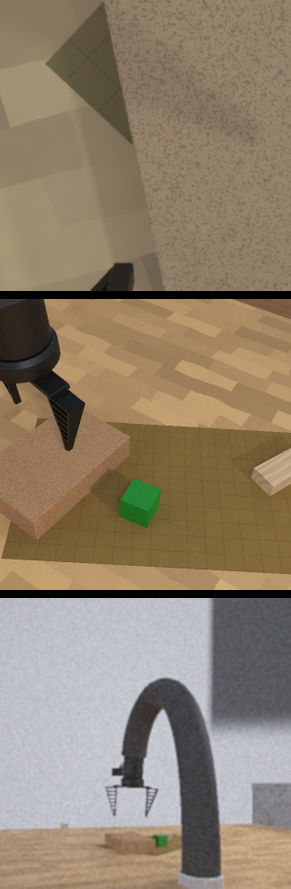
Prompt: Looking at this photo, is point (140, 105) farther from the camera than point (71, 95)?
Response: no

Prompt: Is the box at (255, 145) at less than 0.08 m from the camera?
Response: no

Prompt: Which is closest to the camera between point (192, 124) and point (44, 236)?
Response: Point (192, 124) is closer to the camera.

